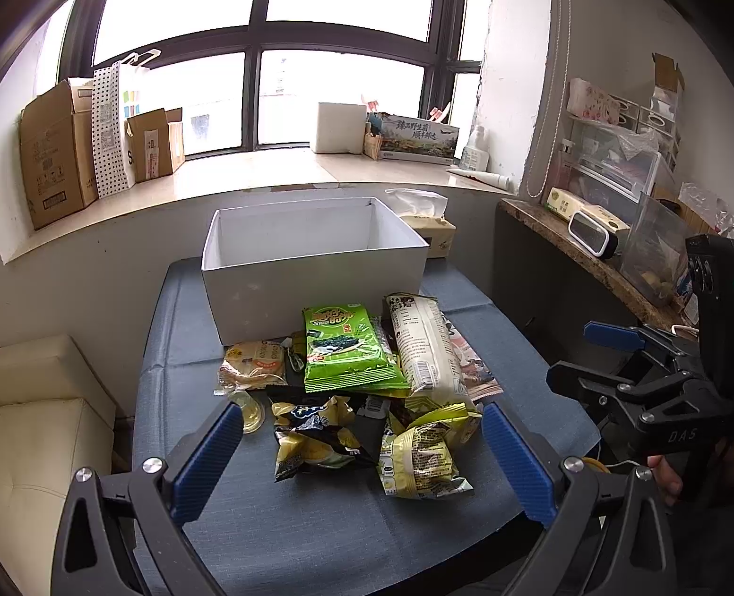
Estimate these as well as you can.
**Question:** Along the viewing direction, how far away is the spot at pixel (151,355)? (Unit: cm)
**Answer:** 32.0

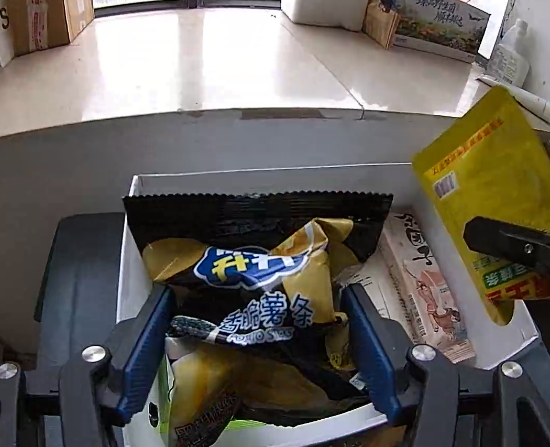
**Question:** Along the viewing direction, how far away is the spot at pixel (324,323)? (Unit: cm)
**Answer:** 8.9

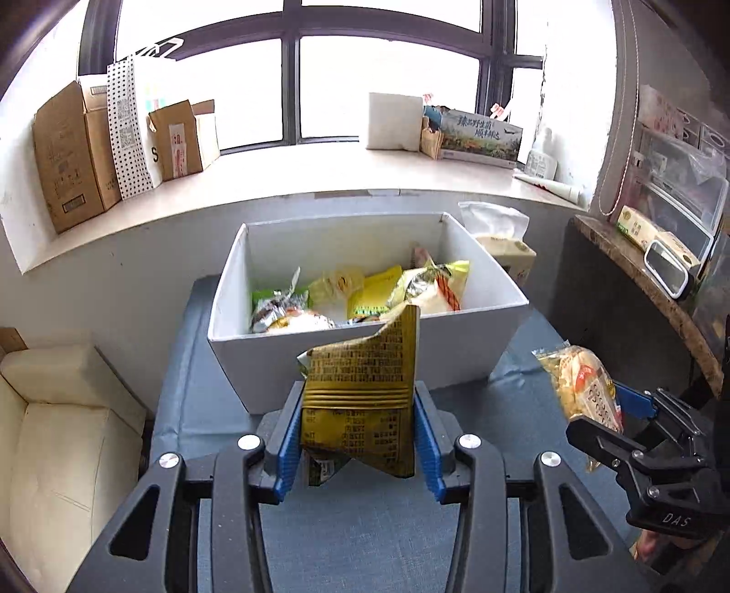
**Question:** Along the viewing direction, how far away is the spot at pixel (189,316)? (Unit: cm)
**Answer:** 37.9

